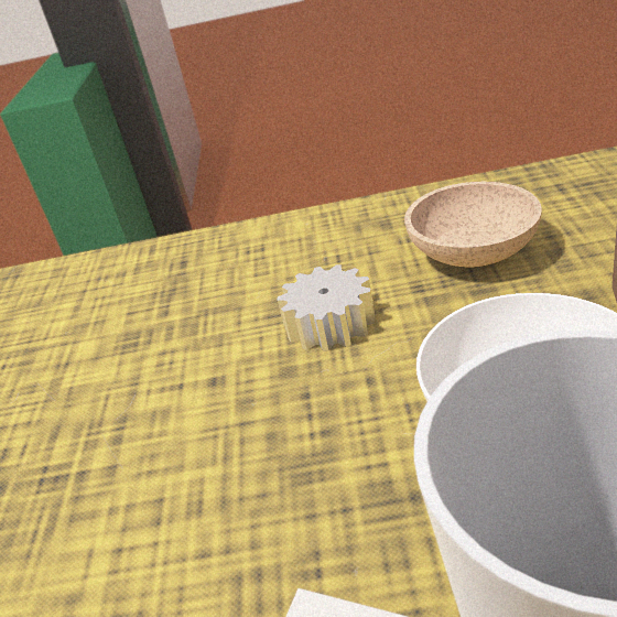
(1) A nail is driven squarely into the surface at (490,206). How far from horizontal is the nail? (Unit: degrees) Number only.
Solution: 36
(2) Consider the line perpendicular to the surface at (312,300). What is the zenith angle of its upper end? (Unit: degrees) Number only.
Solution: 0
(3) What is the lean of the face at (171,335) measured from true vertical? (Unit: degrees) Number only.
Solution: 90
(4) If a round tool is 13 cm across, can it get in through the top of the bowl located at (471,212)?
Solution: no
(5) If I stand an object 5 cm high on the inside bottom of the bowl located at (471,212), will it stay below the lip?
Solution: no
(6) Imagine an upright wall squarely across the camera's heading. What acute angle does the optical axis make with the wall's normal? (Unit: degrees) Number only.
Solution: 35
